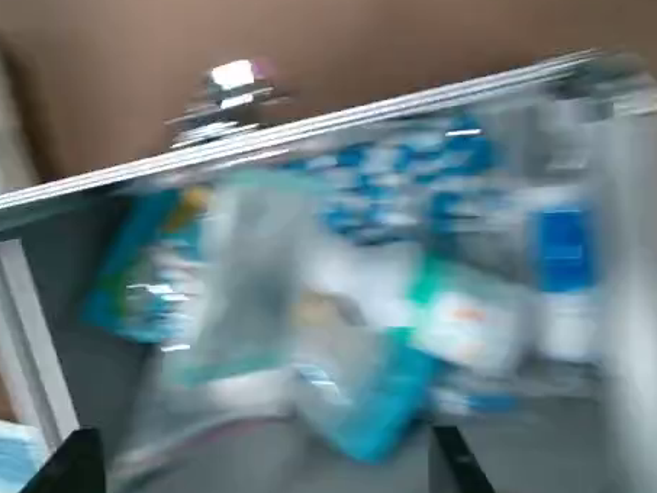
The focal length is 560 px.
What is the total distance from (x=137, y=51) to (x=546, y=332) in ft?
0.861

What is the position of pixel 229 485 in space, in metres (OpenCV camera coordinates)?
(-0.047, 0.113, 0.266)

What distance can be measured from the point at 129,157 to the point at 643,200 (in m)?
0.276

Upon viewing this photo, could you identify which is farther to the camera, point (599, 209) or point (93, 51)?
point (93, 51)

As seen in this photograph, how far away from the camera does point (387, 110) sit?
0.162 m

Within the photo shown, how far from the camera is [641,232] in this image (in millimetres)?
156

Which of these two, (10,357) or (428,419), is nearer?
(10,357)

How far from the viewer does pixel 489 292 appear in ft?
0.829

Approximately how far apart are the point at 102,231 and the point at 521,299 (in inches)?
8.39

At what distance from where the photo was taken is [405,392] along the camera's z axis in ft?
0.895

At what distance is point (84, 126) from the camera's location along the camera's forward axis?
13.35 inches

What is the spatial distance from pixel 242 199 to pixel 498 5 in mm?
152

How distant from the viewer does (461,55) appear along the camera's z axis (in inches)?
10.47

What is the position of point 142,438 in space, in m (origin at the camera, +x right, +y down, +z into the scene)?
(-0.100, 0.103, 0.297)

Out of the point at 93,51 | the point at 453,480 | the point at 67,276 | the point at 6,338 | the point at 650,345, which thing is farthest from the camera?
the point at 93,51

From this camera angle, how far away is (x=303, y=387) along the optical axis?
0.928 feet

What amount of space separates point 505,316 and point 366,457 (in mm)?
90

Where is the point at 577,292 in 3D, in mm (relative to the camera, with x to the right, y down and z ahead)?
(105, 19, 241)

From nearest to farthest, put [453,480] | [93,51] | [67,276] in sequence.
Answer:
[453,480] < [67,276] < [93,51]

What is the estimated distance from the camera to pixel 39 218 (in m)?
0.256

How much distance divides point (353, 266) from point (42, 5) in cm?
24.7

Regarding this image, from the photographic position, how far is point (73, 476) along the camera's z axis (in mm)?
119

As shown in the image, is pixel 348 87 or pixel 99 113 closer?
pixel 348 87
